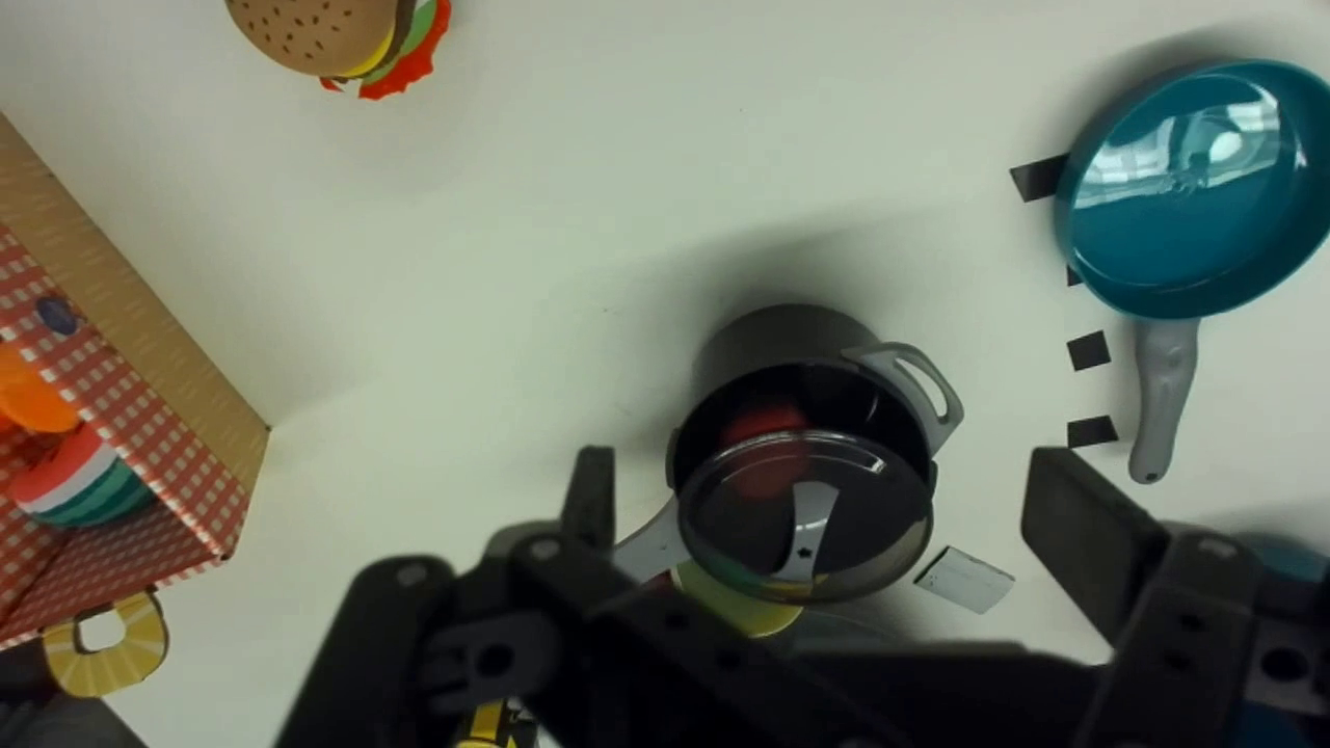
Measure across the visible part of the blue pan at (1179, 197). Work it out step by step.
Actual size ~ 10.8 cm
Opposite edges: (1066, 169), (1254, 297)
Apparent size = sqrt((1254 - 1066)**2 + (297 - 169)**2) = 227 px
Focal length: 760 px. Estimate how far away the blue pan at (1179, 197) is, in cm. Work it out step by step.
Depth = focal length * actual size / apparent size = 760 * 10.8 / 227 = 36.2 cm
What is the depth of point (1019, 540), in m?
0.468
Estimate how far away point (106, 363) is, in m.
0.350
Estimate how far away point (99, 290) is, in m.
0.369
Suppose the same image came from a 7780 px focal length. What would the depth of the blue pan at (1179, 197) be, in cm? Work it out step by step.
Depth = focal length * actual size / apparent size = 7780 * 10.8 / 227 = 370.1 cm
